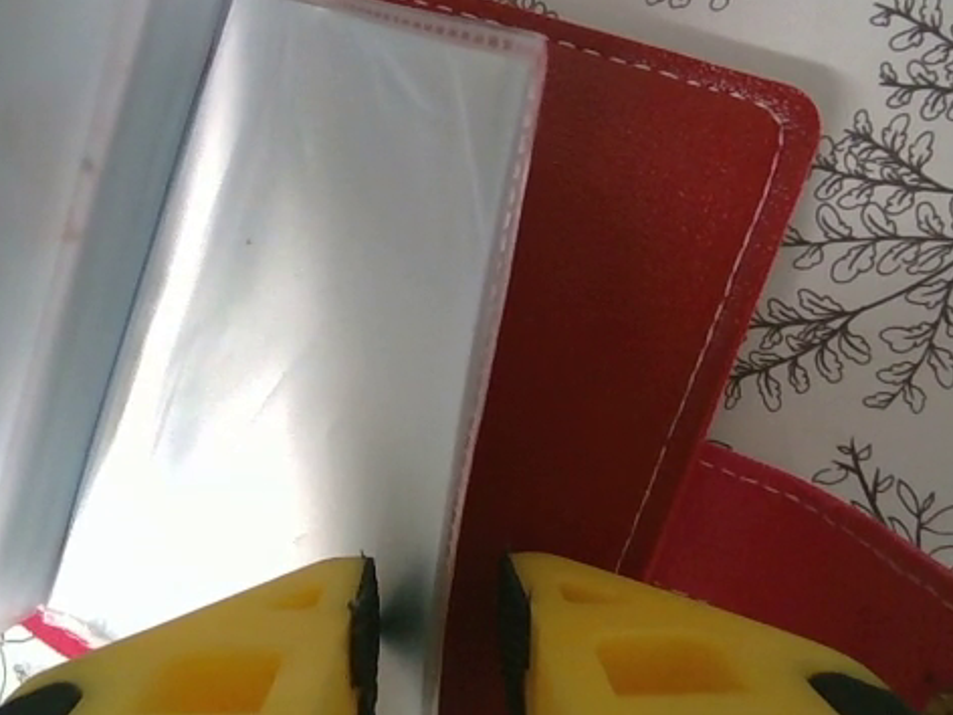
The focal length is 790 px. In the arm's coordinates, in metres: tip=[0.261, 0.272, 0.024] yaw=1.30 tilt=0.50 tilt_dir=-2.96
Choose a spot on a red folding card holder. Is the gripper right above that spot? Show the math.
Red folding card holder: pixel (669, 271)
Where the gripper would land: (440, 590)
Error right in the image ≈ 0.028 m
Error up in the image ≈ 0.038 m
Image right, in the arm's axes = (cos(yaw), sin(yaw)) = (cos(1.30), sin(1.30)) = (0.267, 0.964)
Image up, in the arm's axes = (-sin(yaw), cos(yaw)) = (-0.964, 0.267)
Move = error right * image right + error up * image up = 0.028 * (0.267, 0.964) + 0.038 * (-0.964, 0.267) = (-0.029, 0.037) m
Goal = tip + move = (0.261, 0.272) + (-0.029, 0.037) = (0.232, 0.309) m
Distance to move = sqrt((-0.029)^2 + 0.037^2) = 0.047 m
Lined up (within 0.02 m)? 0.047 >= 0.02, so no
